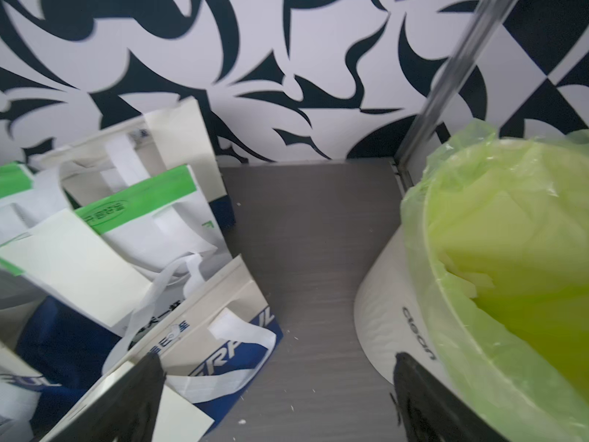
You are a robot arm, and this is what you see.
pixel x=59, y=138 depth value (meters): 0.53
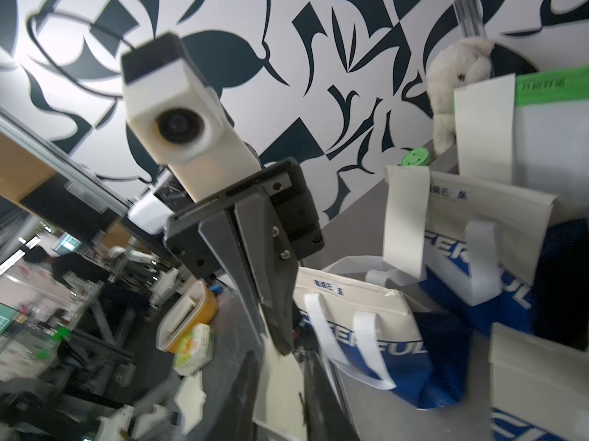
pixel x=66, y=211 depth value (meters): 0.71
